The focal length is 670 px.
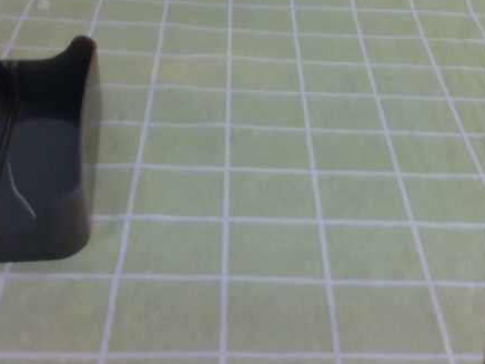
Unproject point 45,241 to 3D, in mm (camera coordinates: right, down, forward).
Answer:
(-93, 28, 329)

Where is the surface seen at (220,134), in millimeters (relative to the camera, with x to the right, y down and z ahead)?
(-14, -30, 422)

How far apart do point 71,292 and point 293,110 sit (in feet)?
0.636

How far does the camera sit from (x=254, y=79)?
0.471 metres

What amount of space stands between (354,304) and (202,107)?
0.178m

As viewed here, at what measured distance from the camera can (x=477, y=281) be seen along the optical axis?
1.128 ft

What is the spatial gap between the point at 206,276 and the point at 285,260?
4.2cm

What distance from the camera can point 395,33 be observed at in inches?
20.94

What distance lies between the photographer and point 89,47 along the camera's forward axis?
1.346ft

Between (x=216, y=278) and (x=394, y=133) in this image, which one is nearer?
(x=216, y=278)

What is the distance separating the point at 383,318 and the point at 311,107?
17.5 cm

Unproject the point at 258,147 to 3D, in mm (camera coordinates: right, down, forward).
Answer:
(10, -22, 415)

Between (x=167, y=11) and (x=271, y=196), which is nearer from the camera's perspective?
(x=271, y=196)

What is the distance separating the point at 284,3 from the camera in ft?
1.827

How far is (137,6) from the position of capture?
1.757ft

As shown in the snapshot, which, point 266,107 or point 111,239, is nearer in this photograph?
point 111,239

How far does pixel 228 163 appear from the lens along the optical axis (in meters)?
0.401

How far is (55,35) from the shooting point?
0.497m

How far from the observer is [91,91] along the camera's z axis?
401mm

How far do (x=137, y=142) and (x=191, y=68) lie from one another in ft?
0.296

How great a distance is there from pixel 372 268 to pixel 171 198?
0.116 m
